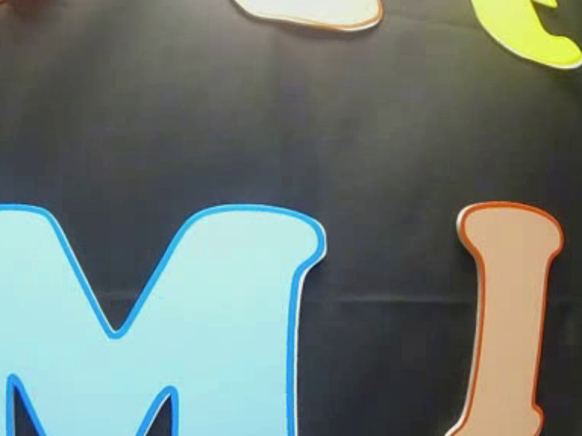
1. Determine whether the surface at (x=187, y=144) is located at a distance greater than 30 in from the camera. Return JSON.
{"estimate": false}
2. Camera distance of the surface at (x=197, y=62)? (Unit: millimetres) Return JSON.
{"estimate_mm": 450}
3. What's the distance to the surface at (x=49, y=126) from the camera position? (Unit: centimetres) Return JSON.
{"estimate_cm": 39.7}
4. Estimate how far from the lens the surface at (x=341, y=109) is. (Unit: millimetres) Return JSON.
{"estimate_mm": 458}
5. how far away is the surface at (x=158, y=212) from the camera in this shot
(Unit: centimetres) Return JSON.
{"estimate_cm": 38.5}
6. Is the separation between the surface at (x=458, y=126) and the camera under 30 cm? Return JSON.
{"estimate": false}
